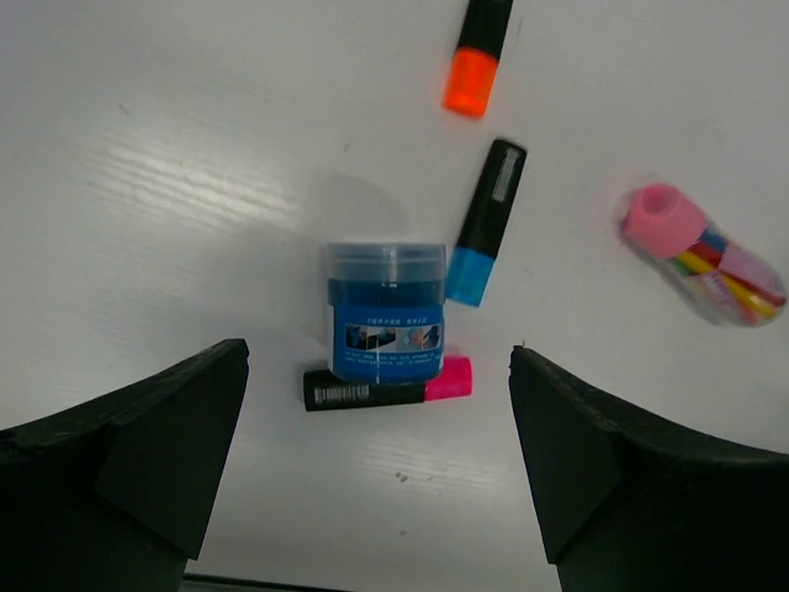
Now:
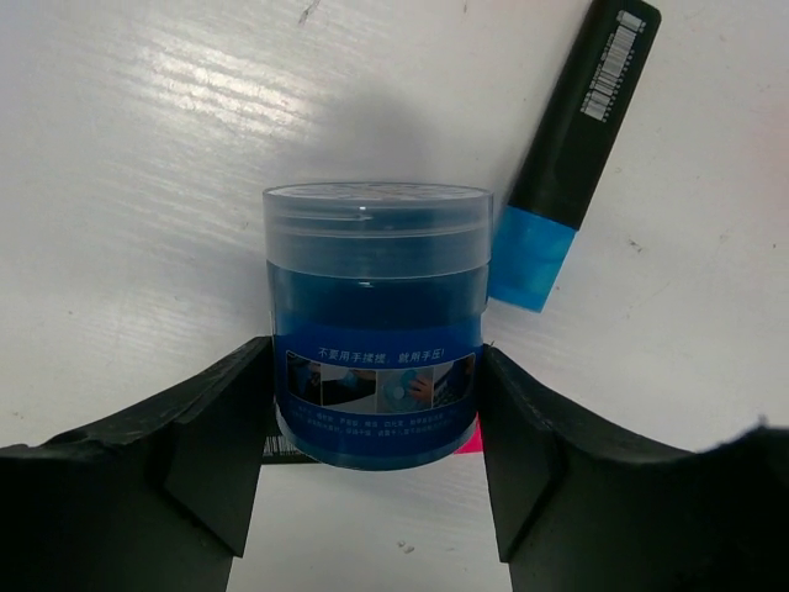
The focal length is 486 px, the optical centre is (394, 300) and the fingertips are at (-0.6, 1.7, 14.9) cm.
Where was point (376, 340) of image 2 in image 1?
[395, 313]
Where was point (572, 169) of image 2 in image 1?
[489, 227]
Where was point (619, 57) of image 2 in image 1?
[508, 170]
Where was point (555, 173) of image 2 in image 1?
[480, 229]
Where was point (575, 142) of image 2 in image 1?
[489, 213]
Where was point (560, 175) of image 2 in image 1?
[483, 230]
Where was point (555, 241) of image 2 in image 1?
[483, 265]
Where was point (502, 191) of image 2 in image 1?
[451, 242]
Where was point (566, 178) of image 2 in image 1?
[486, 231]
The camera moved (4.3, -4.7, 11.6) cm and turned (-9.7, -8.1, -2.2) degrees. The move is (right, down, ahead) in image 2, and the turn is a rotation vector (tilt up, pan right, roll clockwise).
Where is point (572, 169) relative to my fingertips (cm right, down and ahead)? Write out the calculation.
Same point in image 1: (489, 227)
Lens distortion: small, but there's too little parallax to triangulate reliably
Depth ≈ 15.8 cm
Right of the camera = (x − centre x) × depth ÷ focal length = (572 − 394) × 15.8 ÷ 486 = 5.8 cm
Down from the camera = (y − centre y) × depth ÷ focal length = (169 − 300) × 15.8 ÷ 486 = -4.3 cm
From the fingertips = (right, down, depth) − fingertips = (5.8, -4.3, 15.8) − (-0.6, 1.7, 14.9) = (6.4, -6.0, 0.9) cm
Is that point where the fingertips would close? no
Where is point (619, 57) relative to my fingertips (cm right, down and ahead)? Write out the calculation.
Same point in image 1: (508, 170)
Lens distortion: small, but there's too little parallax to triangulate reliably
Depth ≈ 15.2 cm
Right of the camera = (x − centre x) × depth ÷ focal length = (619 − 394) × 15.2 ÷ 486 = 7.0 cm
Down from the camera = (y − centre y) × depth ÷ focal length = (57 − 300) × 15.2 ÷ 486 = -7.6 cm
From the fingertips = (right, down, depth) − fingertips = (7.0, -7.6, 15.2) − (-0.6, 1.7, 14.9) = (7.6, -9.3, 0.3) cm
Is that point where the fingertips would close? no
